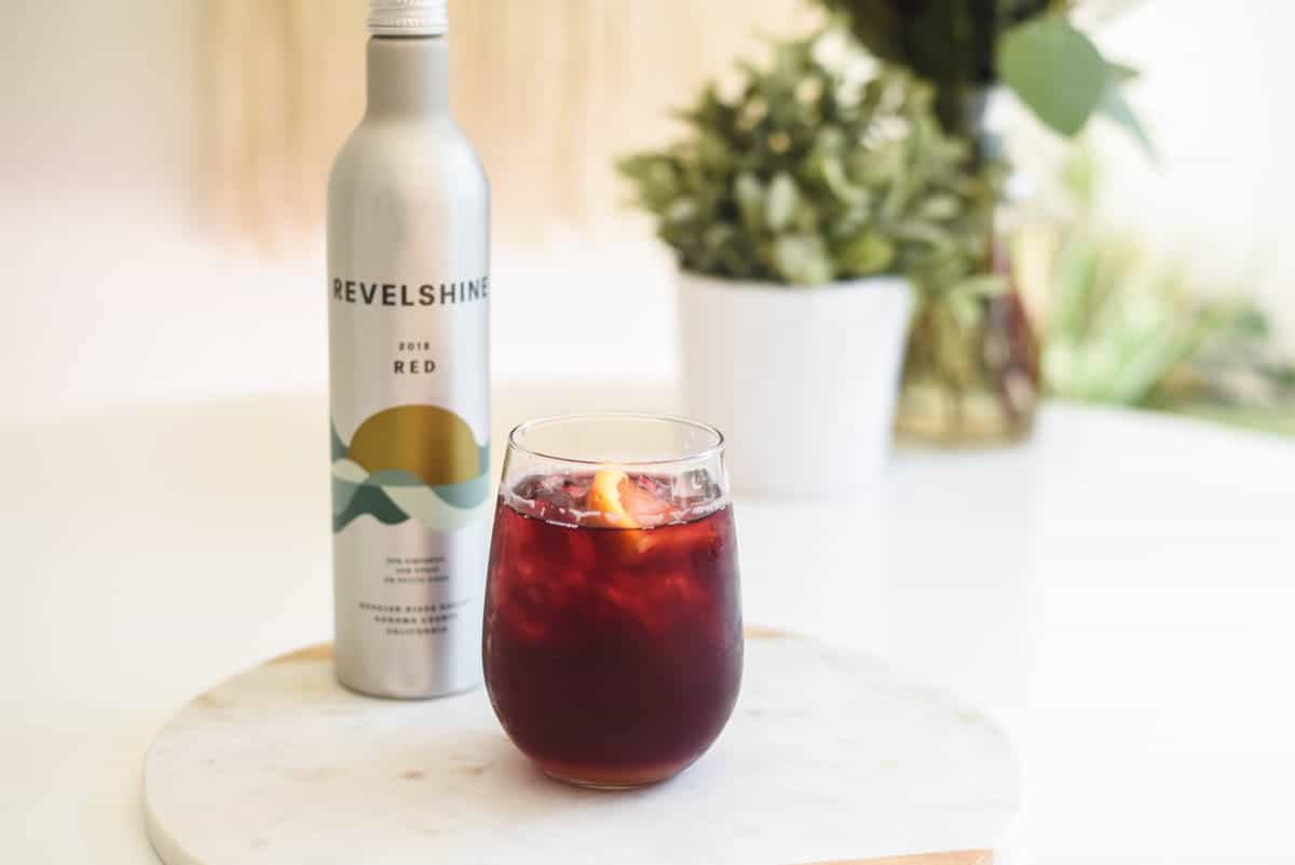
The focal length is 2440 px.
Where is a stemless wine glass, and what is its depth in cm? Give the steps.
Location: (614, 596)
Endpoints: (611, 787), (614, 415)
Span in pixels = √((614 - 611)² + (787 - 415)²) = 372 px
Actual span ≈ 12.7 cm
Depth = focal length × actual span / span in pixels = 2440 × 12.7 / 372 = 83.3 cm
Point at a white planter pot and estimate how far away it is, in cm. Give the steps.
Location: (795, 379)
Endpoints: (679, 281), (886, 457)
Span in pixels = √((886 - 679)² + (457 - 281)²) = 272 px
Actual span ≈ 13.7 cm
Depth = focal length × actual span / span in pixels = 2440 × 13.7 / 272 = 122.9 cm
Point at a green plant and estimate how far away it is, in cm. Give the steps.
Location: (821, 176)
Endpoints: (622, 161), (995, 194)
Span in pixels = √((995 - 622)² + (194 - 161)²) = 374 px
Actual span ≈ 18.8 cm
Depth = focal length × actual span / span in pixels = 2440 × 18.8 / 374 = 122.7 cm
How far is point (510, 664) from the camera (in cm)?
84.0
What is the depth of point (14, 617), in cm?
104.0
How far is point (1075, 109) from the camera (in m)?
1.028
